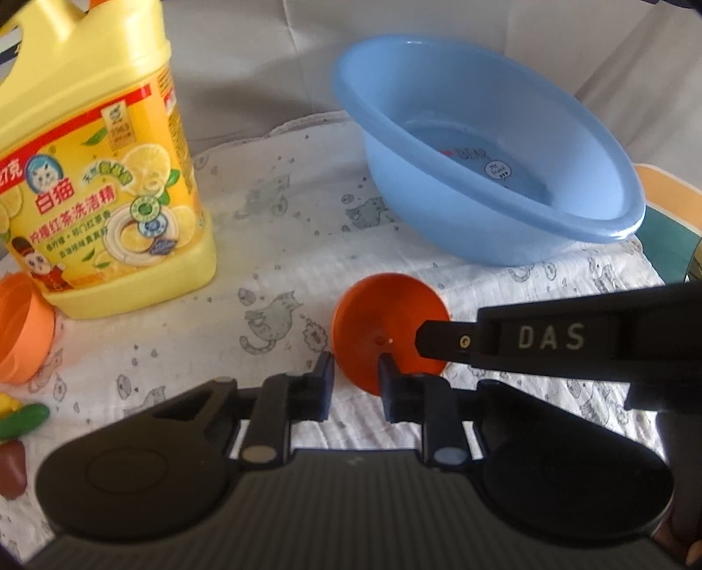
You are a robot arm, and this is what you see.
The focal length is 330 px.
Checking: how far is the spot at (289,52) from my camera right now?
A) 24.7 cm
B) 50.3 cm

A

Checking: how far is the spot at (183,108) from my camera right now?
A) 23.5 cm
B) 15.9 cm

A

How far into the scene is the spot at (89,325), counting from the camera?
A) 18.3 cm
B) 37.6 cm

A

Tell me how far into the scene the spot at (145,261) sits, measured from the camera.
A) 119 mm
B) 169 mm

B

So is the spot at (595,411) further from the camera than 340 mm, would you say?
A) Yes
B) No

B

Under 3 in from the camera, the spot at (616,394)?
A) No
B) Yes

A

